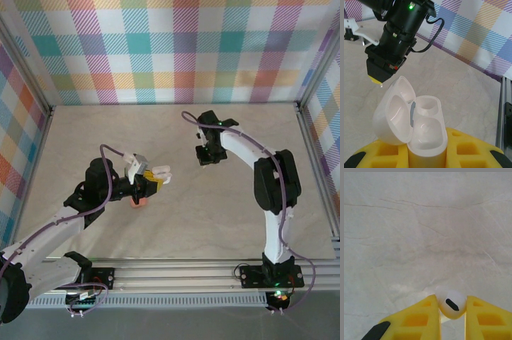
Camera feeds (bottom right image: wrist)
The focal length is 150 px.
- range to the white earbud seen at (450, 304) (inches): 3
